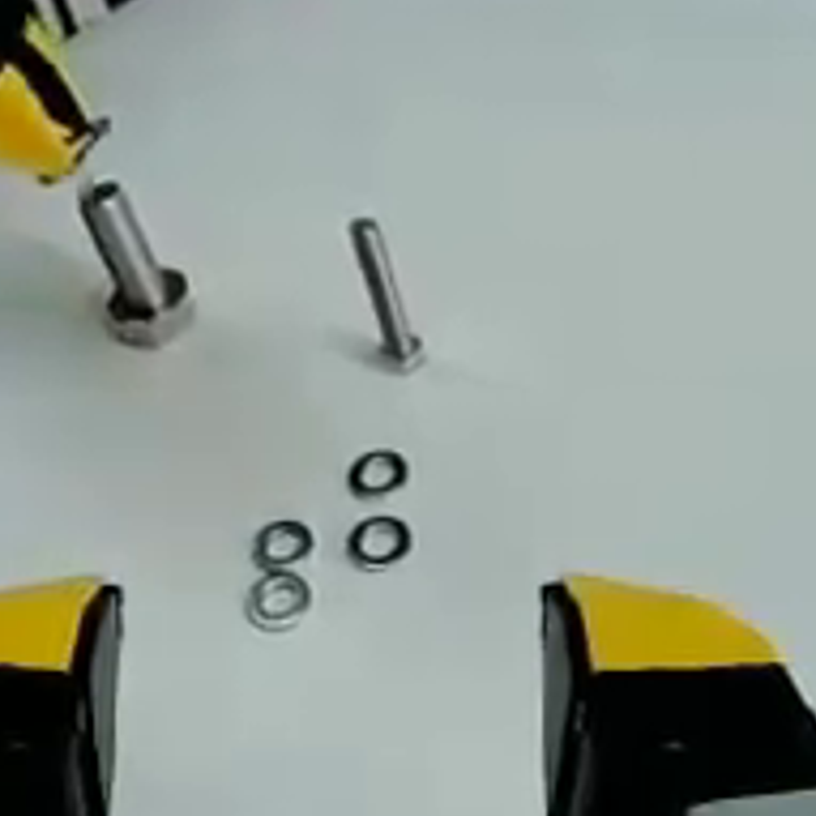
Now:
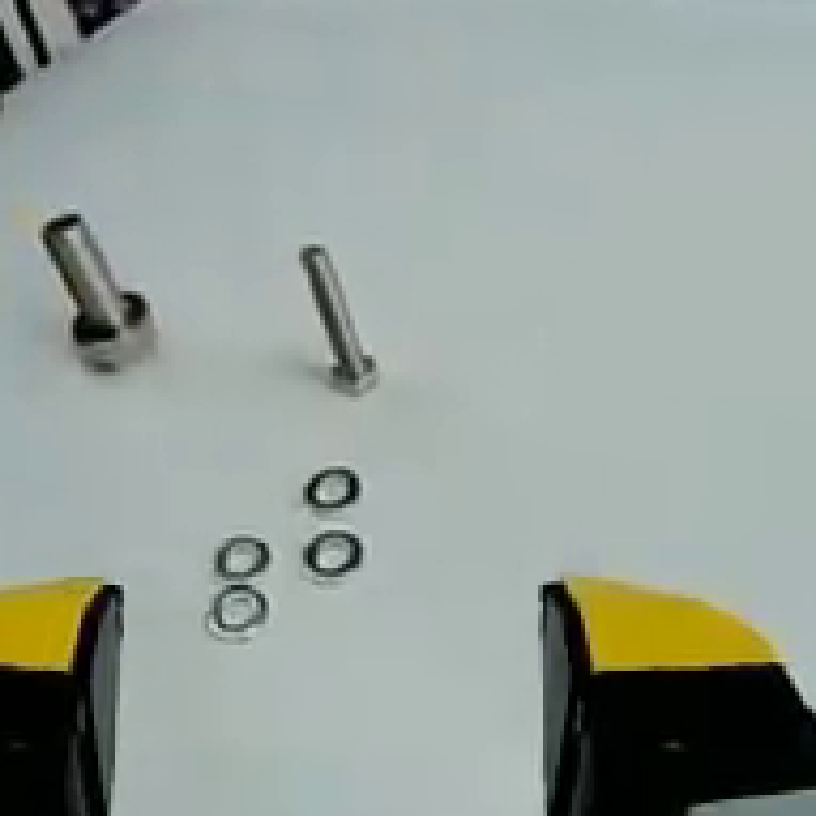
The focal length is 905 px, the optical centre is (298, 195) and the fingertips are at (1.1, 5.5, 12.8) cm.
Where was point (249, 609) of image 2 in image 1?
[291, 597]
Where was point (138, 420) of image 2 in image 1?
[176, 401]
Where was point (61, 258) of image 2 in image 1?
[98, 230]
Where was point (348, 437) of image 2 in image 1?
[395, 419]
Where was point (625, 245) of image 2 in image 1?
[677, 226]
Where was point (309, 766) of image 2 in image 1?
[347, 763]
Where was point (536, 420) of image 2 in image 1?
[587, 405]
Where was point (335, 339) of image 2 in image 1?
[383, 317]
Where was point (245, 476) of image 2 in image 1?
[287, 458]
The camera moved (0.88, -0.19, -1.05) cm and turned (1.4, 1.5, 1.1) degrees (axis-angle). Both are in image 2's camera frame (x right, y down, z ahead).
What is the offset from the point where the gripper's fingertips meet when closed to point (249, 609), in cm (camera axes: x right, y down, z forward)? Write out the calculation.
Same point in image 1: (291, 597)
Lens distortion: too large to triangulate
Depth by eye ≈ 25.6 cm
Right of the camera ≈ -1.5 cm
Down from the camera ≈ 12.7 cm
Offset = (right, down, depth) - fingertips = (-1.5, 12.7, 25.6) - (1.1, 5.5, 12.8) = (-2.6, 7.2, 12.8) cm
Between the fingers? no
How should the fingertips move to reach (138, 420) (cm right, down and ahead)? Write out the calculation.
Same point in image 1: (176, 401)
Lens distortion: too large to triangulate
Depth by eye ≈ 34.6 cm
Right of the camera ≈ -6.3 cm
Down from the camera ≈ 8.9 cm
Offset = (right, down, depth) - fingertips = (-6.3, 8.9, 34.6) - (1.1, 5.5, 12.8) = (-7.4, 3.4, 21.8) cm
Between the fingers? no
